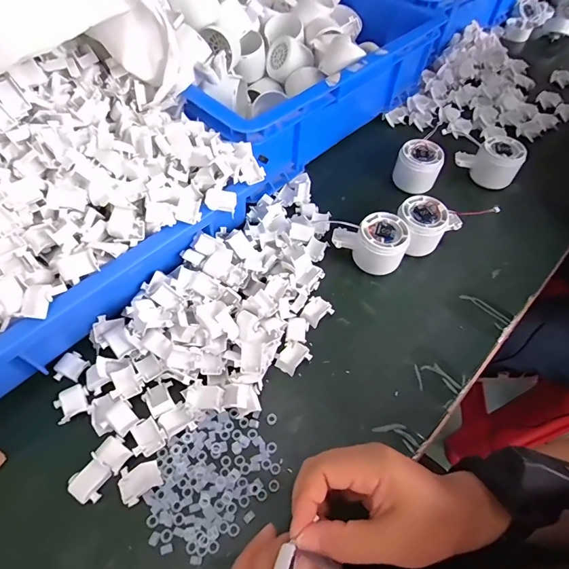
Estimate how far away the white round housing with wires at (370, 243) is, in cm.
45.3
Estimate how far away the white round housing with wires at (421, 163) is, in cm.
52.9
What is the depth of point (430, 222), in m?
0.445
